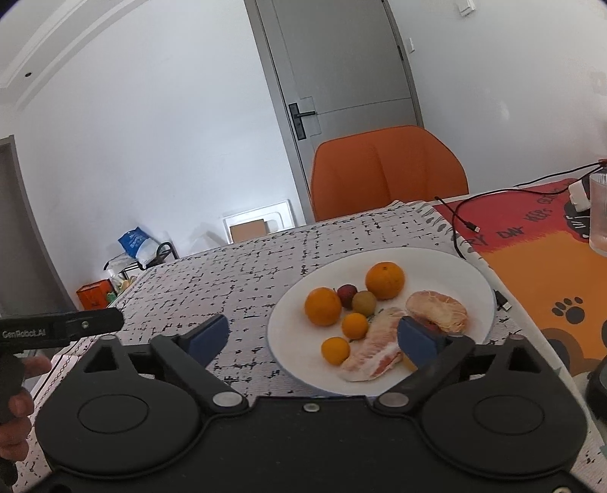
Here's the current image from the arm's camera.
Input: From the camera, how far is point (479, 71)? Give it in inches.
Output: Approximately 31.0 in.
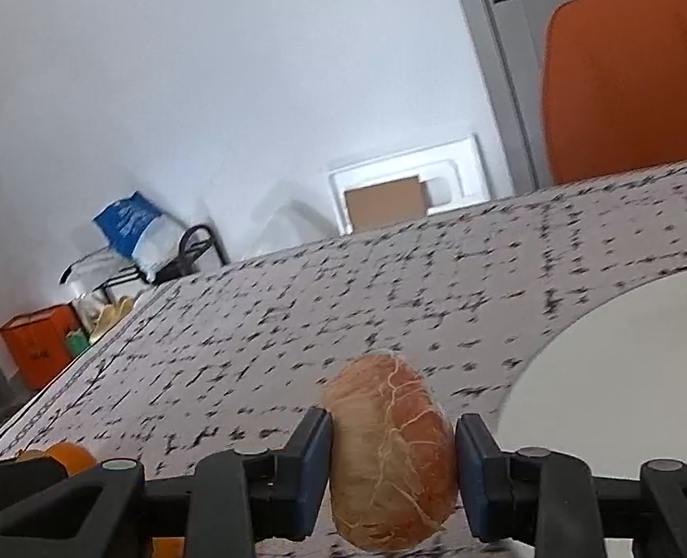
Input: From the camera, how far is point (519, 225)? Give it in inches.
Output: Approximately 18.4 in.
